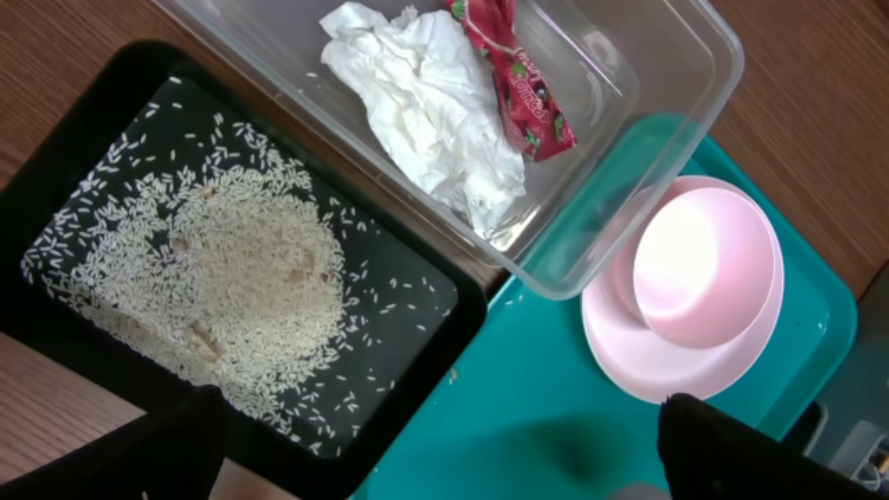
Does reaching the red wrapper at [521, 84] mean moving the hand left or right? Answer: right
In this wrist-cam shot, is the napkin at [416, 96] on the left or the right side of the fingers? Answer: It's left for the napkin at [416, 96].
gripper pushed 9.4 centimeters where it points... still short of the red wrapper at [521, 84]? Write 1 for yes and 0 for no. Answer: 1
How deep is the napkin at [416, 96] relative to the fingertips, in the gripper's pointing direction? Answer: Around 23.5 centimeters forward.
